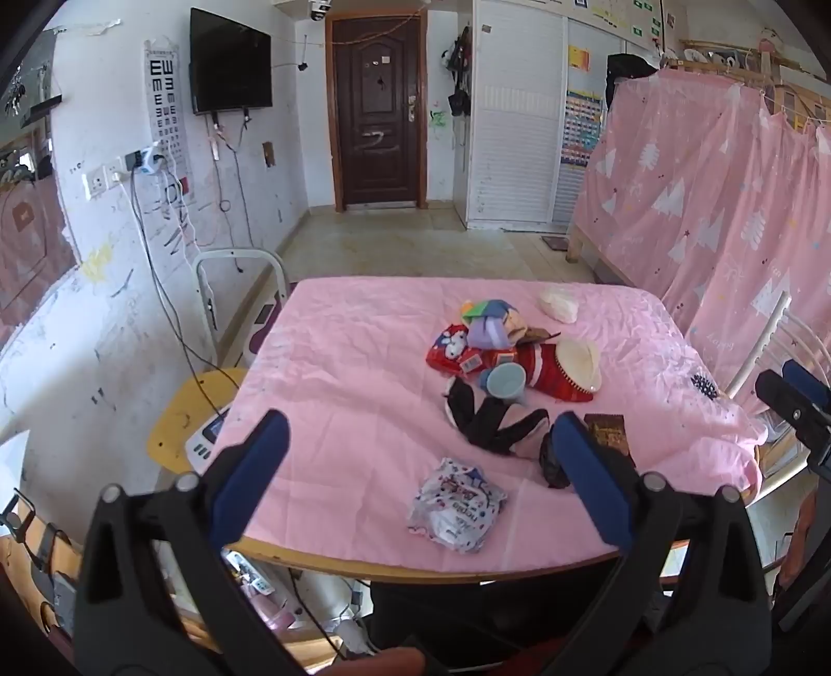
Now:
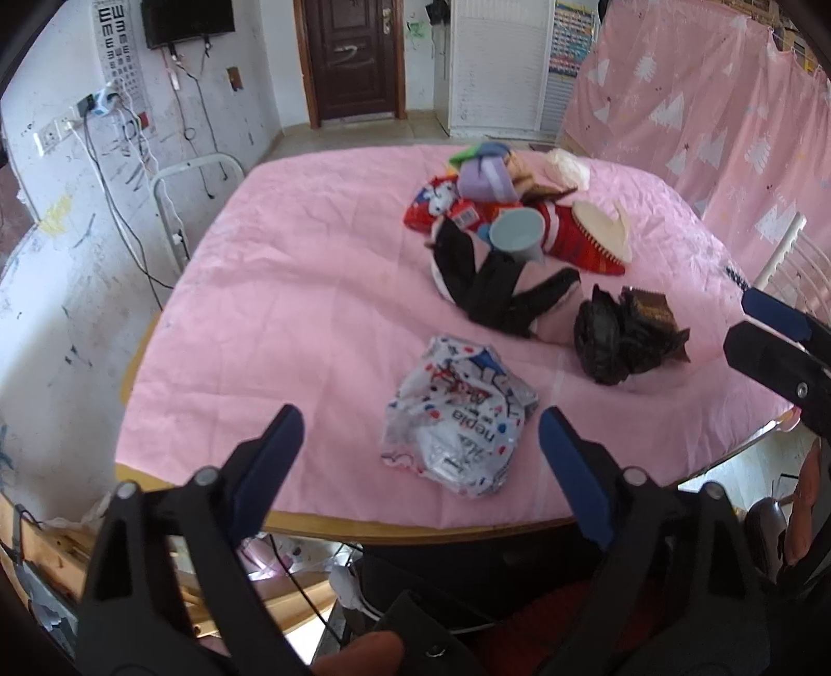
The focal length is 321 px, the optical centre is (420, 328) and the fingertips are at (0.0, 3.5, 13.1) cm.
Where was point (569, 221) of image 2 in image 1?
[551, 360]
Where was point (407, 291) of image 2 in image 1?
[427, 419]
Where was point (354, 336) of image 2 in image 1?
[390, 449]
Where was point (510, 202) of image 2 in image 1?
[506, 349]
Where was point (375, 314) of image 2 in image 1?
[404, 436]
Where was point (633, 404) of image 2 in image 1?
[574, 501]
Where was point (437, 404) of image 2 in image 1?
[444, 498]
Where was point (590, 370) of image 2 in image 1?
[546, 478]
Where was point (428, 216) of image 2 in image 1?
[445, 358]
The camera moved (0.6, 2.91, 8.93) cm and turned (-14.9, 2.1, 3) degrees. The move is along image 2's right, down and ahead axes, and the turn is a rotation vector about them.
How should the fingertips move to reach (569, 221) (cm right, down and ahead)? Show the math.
In image 1: (551, 360)
Lens distortion: too large to triangulate
Depth ≈ 21.6 cm
Right of the camera ≈ 11.4 cm
Down from the camera ≈ -8.1 cm
From the fingertips = (right, down, depth) − fingertips = (11.4, -8.1, 21.6) − (0.0, 3.5, 13.1) = (11.4, -11.6, 8.5) cm
Between the fingers? no
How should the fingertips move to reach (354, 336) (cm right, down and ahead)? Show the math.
In image 1: (390, 449)
Lens distortion: small
With the camera's turn undone = (390, 449) rotated by (14.9, -2.1, -3) degrees = (384, 362)
Disparity in x = 384 − 354 = 30 px
Pixels from centre = 384 − 420 = -36 px
Depth = (focal length × move right − pixels from centre × move ahead) / disparity = (321 × 0.6 − (-36) × 8.93) / 30 = (192.6 − (-321.48)) / 30 = 514.08 / 30 = 17.1 cm
Right of the camera = (x − centre x) × depth / focal length = (354 − 420) × 17.1 / 321 = -3.5 cm
Down from the camera = (y − centre y) × depth / focal length = (336 − 328) × 17.1 / 321 = 0.4 cm
From the fingertips = (right, down, depth) − fingertips = (-3.5, 0.4, 17.1) − (0.0, 3.5, 13.1) = (-3.5, -3.1, 4.0) cm
Between the fingers? no
